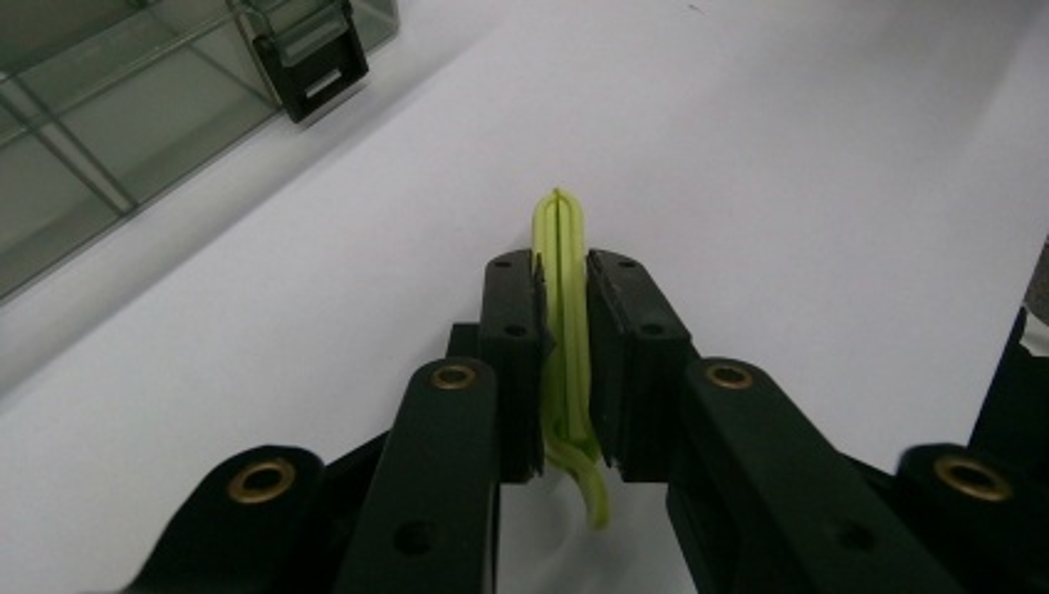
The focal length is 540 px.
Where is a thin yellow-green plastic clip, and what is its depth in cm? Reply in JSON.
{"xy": [557, 253], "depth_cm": 10.2}
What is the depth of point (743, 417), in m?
0.064
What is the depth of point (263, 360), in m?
0.118
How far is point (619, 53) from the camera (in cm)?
17.2
